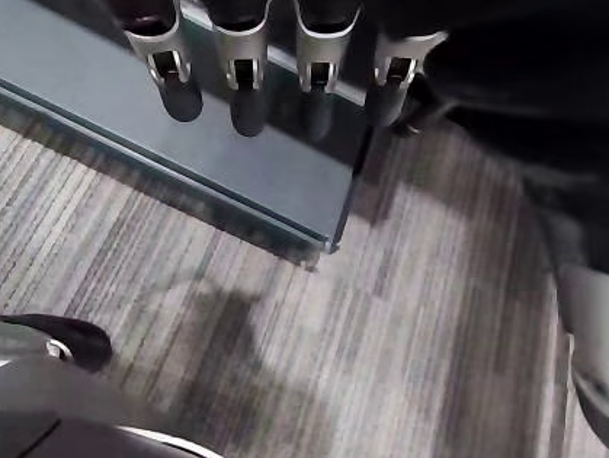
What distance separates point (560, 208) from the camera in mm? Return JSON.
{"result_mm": 89}
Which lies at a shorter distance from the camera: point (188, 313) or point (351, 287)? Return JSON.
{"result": "point (188, 313)"}
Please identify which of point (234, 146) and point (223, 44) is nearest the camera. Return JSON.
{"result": "point (223, 44)"}
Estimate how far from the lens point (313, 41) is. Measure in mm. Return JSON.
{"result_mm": 133}
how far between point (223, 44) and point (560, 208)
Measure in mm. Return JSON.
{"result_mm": 103}
